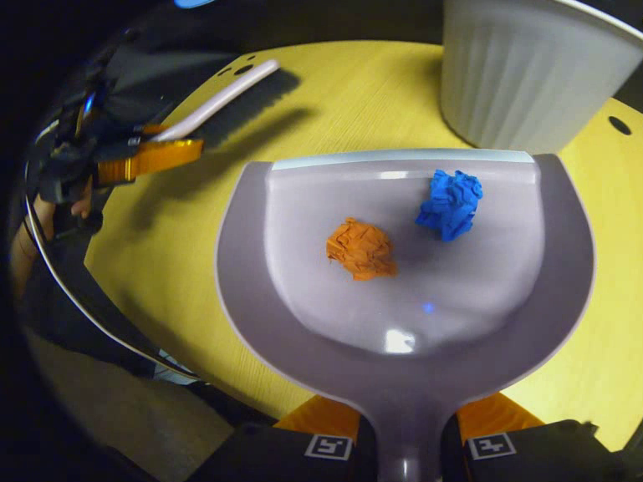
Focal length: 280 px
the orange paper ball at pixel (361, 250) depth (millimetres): 150
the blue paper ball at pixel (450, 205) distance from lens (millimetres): 136
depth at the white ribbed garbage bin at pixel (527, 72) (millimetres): 109
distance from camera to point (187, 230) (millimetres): 340
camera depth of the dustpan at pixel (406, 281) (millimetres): 141
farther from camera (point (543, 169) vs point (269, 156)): point (269, 156)
